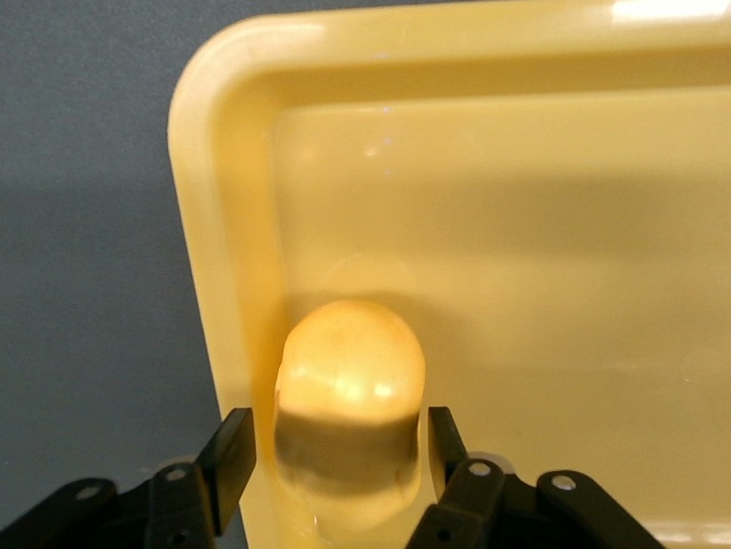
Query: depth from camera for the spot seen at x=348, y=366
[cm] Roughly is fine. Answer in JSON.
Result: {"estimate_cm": 14}
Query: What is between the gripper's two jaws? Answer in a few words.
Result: A smooth, rounded yellow object
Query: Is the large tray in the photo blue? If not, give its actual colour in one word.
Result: Yellow
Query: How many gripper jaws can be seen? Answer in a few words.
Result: Two gripper jaws
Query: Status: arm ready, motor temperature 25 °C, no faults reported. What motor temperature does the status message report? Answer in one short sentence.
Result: The motor temperature is 25 °C.
